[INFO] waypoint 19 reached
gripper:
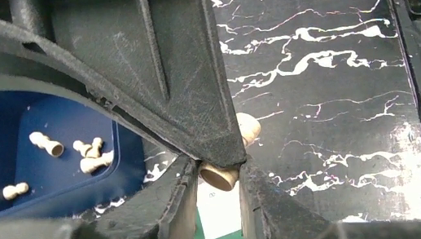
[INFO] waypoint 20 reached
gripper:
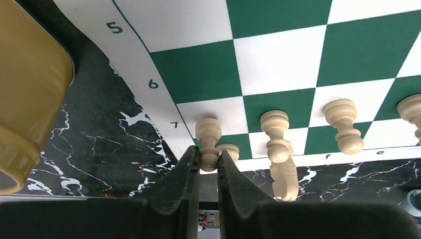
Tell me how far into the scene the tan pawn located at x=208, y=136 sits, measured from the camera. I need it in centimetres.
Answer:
roughly 14.6 cm
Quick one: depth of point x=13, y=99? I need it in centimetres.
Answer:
roughly 8.9 cm
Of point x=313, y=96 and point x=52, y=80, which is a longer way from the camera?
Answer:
point x=313, y=96
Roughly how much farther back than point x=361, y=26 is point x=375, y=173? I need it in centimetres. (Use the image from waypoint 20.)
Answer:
roughly 11.7 cm
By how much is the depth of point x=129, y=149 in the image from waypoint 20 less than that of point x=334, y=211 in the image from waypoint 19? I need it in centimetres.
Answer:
12.6 cm
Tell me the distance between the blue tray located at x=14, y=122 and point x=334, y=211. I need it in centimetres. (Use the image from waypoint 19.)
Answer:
roughly 43.5 cm
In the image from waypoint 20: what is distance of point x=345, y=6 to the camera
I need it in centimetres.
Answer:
roughly 9.3 cm
